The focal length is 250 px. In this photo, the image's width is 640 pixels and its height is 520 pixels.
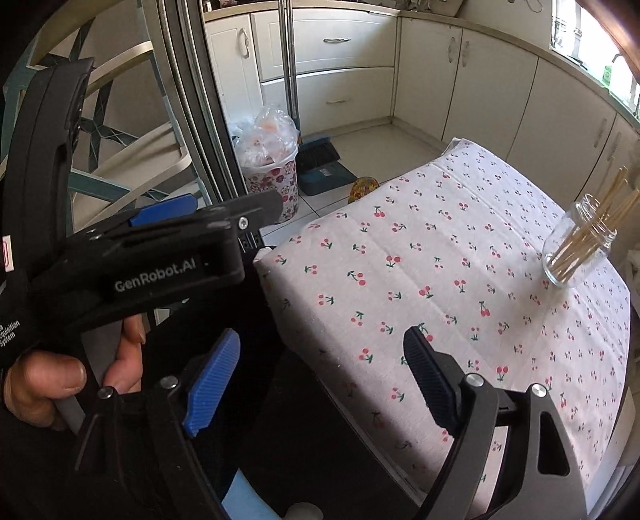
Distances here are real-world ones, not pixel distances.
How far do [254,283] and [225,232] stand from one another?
0.232m

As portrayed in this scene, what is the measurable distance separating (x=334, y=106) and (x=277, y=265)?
1153mm

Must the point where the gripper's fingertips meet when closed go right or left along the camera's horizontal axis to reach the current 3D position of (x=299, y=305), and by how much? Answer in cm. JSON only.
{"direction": "left", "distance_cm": 2.1}

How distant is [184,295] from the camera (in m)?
0.067

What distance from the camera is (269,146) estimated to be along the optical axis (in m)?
0.625

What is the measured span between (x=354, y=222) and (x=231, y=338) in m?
0.199

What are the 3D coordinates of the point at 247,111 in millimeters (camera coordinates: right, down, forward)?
(-310, -655, 849)

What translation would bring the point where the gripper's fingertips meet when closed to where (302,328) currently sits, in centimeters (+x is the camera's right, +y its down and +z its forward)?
(-1.8, 1.6, 8.0)

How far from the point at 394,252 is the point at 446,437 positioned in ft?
0.607

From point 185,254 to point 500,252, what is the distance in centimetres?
32.2

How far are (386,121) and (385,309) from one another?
1.473 metres

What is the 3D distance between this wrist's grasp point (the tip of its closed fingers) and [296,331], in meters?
0.091

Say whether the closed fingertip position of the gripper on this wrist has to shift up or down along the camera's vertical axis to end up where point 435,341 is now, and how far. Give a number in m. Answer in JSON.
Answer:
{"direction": "down", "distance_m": 0.028}

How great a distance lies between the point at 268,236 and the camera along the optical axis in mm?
843

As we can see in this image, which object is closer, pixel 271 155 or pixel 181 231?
pixel 181 231

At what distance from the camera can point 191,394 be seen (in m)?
0.065

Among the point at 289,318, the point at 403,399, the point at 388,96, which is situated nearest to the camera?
the point at 403,399

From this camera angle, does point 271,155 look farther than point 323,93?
No

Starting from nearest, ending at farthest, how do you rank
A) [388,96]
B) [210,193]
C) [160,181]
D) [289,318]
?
[289,318] → [160,181] → [210,193] → [388,96]

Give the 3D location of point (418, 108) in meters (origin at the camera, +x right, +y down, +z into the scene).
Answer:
(0.532, -0.879, 1.076)

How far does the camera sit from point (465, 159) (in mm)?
361

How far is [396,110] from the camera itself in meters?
1.213

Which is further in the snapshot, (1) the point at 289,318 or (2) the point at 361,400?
(1) the point at 289,318

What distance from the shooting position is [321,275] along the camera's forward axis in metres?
0.229

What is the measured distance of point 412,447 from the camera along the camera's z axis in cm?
14.4

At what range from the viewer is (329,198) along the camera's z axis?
0.941 meters

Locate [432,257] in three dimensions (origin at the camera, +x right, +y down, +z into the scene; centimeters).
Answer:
(11.8, -1.1, 24.4)
